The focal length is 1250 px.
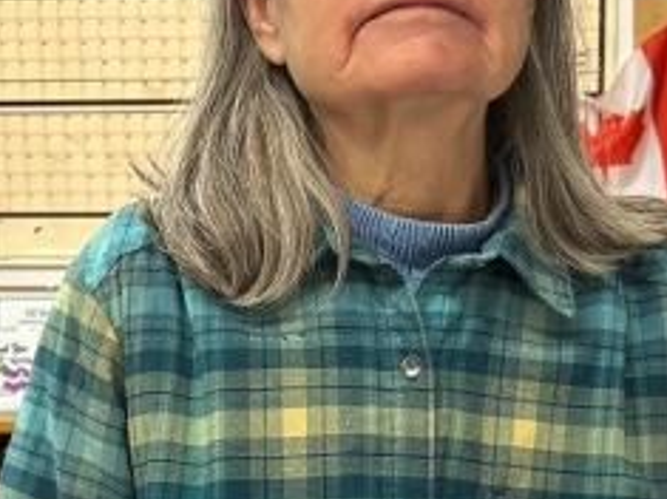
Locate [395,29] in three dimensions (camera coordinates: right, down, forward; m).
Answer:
(0.04, -0.15, 0.85)

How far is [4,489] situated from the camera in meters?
0.89

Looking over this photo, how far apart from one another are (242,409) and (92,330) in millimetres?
122

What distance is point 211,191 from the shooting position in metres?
0.93

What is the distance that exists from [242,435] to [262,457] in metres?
0.02

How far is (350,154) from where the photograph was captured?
0.96 metres

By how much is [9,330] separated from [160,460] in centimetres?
177

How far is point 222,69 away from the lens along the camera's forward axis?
97 centimetres

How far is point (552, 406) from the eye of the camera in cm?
91

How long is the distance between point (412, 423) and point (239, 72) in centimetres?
30

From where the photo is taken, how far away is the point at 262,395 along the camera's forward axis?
0.89 meters

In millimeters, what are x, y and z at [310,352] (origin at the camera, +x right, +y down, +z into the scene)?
(-16, 75, 898)

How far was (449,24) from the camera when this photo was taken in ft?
2.82

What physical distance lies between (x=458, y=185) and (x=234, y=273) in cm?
20

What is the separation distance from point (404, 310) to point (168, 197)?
0.65 ft

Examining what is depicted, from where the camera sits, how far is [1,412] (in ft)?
8.12

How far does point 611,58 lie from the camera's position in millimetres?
2479

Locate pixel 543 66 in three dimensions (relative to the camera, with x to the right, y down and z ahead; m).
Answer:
(0.17, -0.15, 1.00)
